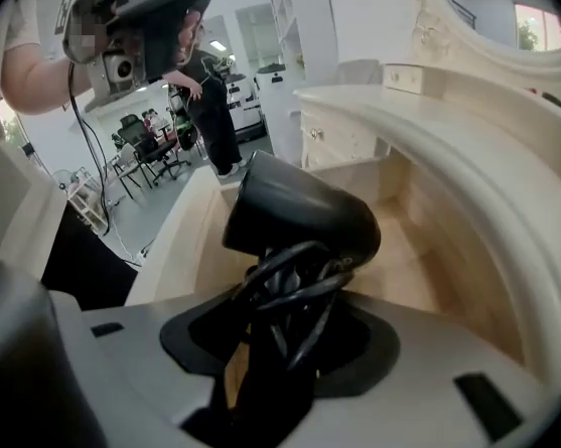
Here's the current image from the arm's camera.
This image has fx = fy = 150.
Looking through the camera, point column 158, row 158 is about 1.56 metres away.
In the real scene, point column 326, row 106 and point column 369, row 150 are separated by 0.16 metres, point to point.
Looking at point column 400, row 121 and point column 369, row 150, what sits nearer the lens is point column 400, row 121.
Along the camera's viewing axis, point column 326, row 106 is 0.27 metres out.
As far as I can tell, point column 160, row 106 is 2.01 metres from the camera.
Along the camera's viewing axis, point column 164, row 169 is 1.75 metres out.
The z-distance from the camera to point column 346, row 115 is 0.22 metres.
